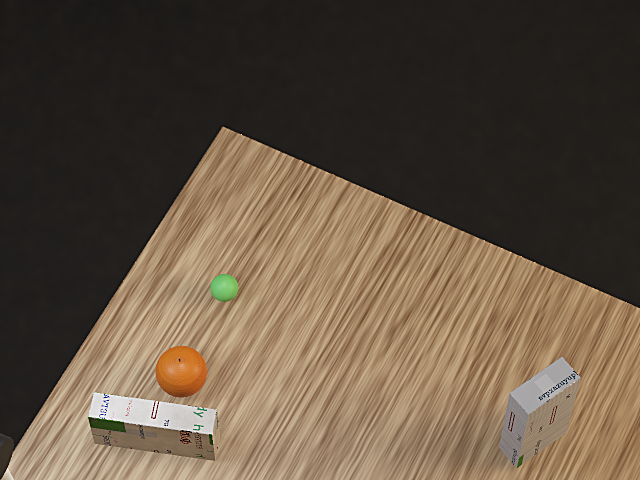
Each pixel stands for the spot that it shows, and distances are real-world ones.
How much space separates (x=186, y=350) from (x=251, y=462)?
0.579 feet

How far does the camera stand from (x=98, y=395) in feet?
8.463

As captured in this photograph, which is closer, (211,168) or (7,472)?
(7,472)

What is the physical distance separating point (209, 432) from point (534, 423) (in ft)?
1.401

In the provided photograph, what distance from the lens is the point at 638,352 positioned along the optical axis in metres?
2.708

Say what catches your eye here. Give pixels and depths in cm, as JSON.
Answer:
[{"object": "box", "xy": [539, 412], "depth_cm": 249.4}]

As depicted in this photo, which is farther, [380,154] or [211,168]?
[380,154]

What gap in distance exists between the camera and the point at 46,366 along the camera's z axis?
144.78 inches

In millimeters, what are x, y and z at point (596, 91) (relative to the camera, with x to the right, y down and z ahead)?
(571, -307, 3991)

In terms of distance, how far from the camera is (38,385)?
11.999ft

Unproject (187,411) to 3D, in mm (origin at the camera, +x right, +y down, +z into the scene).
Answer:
(-176, 228, 2568)

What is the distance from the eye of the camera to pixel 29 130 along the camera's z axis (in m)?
3.944

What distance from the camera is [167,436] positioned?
2.579 m

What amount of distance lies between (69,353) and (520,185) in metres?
0.957

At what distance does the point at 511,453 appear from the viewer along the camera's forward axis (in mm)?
2605

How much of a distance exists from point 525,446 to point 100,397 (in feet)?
1.869

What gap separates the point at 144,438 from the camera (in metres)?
2.597

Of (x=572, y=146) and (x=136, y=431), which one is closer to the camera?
(x=136, y=431)
